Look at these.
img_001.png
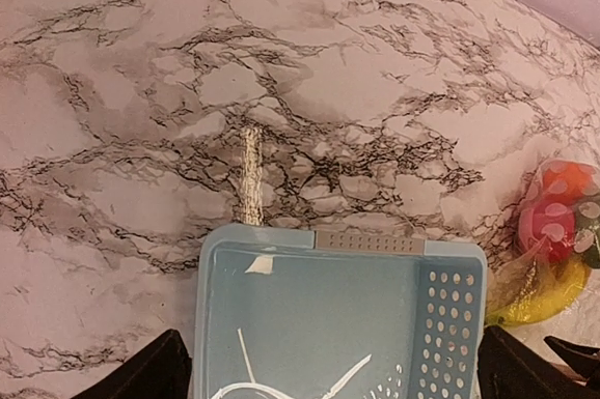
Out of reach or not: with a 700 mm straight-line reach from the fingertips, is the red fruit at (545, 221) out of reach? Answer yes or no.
No
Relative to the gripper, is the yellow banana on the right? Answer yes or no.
Yes
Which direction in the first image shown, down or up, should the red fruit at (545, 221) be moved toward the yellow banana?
Down
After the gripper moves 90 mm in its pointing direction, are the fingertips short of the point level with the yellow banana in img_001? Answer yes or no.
Yes
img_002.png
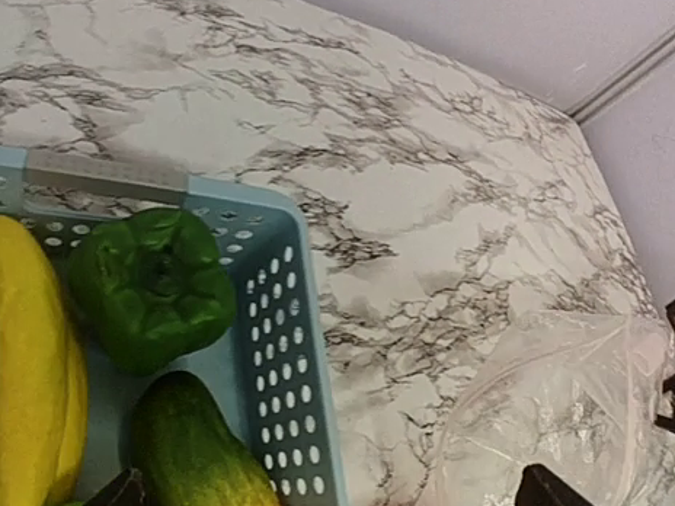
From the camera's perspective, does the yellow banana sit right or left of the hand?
Left
